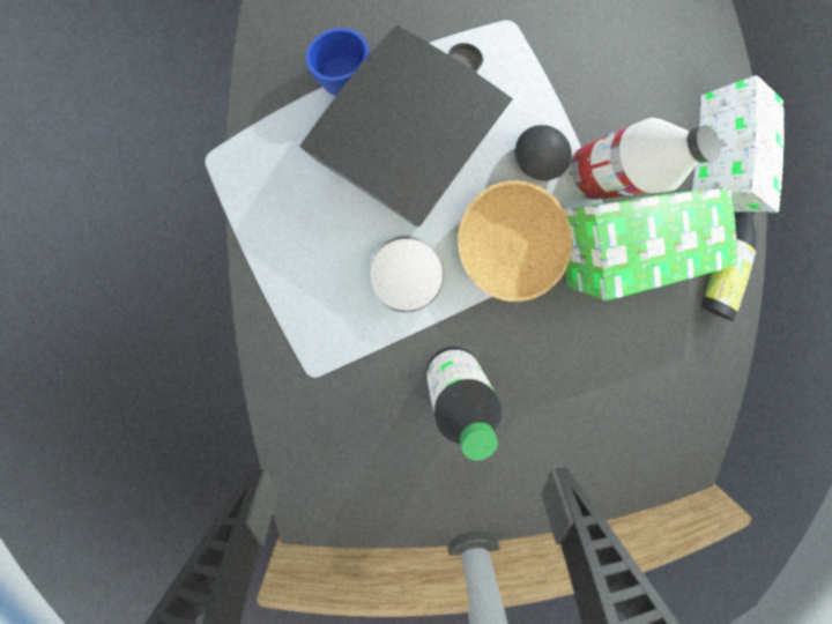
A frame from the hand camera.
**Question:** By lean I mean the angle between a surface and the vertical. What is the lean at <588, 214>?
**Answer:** 1 degree.

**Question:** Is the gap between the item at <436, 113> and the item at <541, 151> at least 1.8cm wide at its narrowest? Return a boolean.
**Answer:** True

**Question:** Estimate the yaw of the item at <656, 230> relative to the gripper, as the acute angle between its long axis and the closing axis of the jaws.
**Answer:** 13 degrees.

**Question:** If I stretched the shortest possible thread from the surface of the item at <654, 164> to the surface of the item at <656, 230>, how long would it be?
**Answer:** 0.5cm.

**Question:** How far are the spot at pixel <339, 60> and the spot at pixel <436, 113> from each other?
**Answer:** 16.8cm.

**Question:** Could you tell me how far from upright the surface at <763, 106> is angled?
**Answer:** 88 degrees.

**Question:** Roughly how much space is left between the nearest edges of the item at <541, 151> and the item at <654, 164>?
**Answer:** 0.9cm.

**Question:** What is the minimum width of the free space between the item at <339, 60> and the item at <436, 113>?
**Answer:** 0.4cm.

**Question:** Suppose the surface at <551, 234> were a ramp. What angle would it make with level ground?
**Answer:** 45 degrees.

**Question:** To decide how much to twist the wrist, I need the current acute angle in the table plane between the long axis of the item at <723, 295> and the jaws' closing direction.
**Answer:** 70 degrees.

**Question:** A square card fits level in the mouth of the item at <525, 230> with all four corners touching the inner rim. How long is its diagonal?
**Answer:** 12.6cm.

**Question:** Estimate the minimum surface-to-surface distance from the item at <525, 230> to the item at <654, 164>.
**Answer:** 4.1cm.

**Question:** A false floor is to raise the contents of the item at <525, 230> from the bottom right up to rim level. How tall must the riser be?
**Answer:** 3.8cm.

